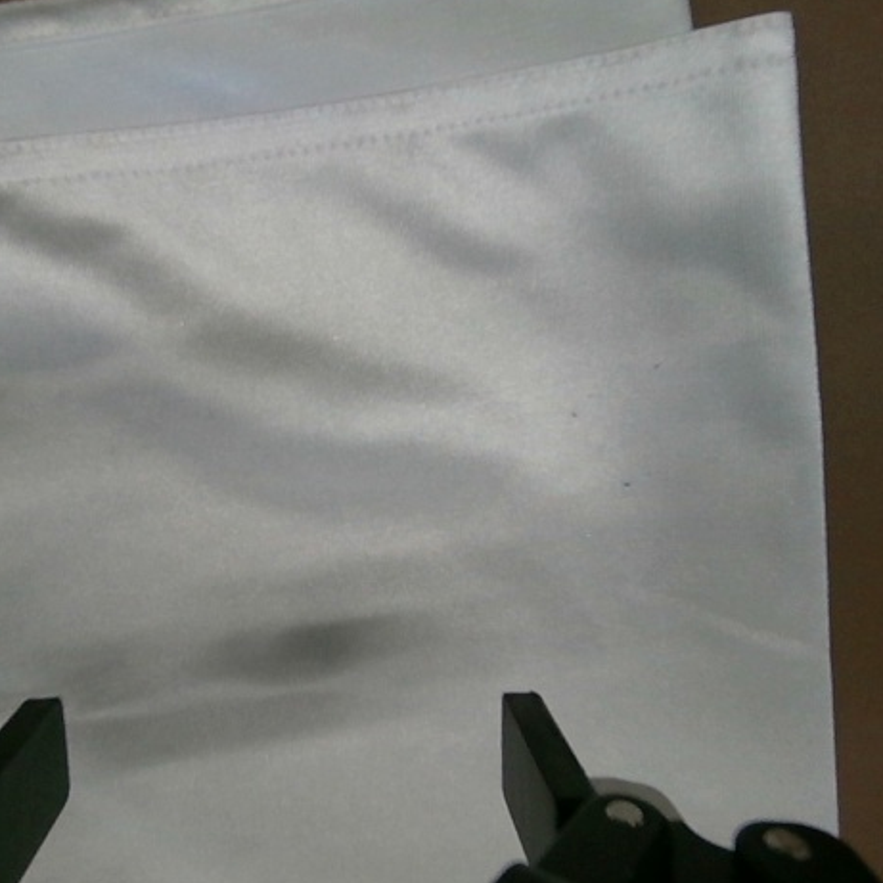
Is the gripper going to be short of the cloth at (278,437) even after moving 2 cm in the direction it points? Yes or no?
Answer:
yes
